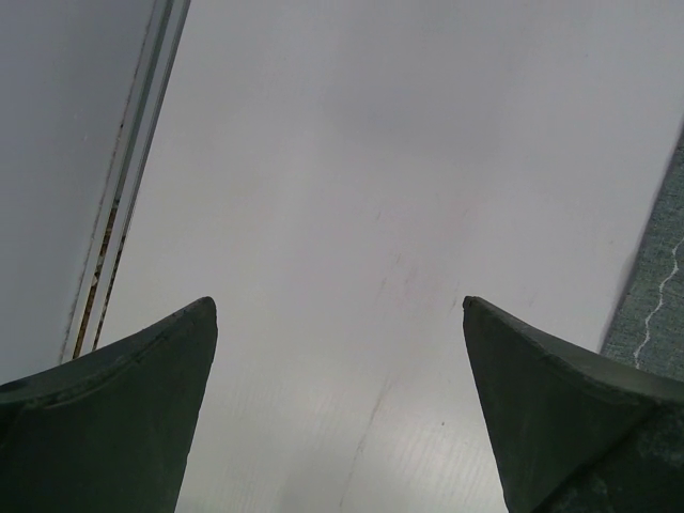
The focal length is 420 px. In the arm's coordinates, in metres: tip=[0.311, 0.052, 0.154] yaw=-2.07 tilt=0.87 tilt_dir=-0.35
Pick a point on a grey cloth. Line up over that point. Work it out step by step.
Grey cloth: pixel (644, 339)
Where the gripper would land: (377, 280)
Error right in the picture ~ 0.168 m
Error up in the picture ~ -0.037 m
Picture right, in the arm's axes = (cos(yaw), sin(yaw)) = (cos(-2.07), sin(-2.07)) = (-0.479, -0.878)
Picture up, in the arm's axes = (-sin(yaw), cos(yaw)) = (0.878, -0.479)
Move = error right * picture right + error up * picture up = 0.168 * (-0.479, -0.878) + (-0.037) * (0.878, -0.479) = (-0.113, -0.130) m
New position = tip + move = (0.311, 0.052) + (-0.113, -0.130) = (0.198, -0.078) m
Distance to move = sqrt((-0.113)**2 + (-0.130)**2) = 0.172 m
Lined up already (within 0.02 m)? 0.172 >= 0.02, so no
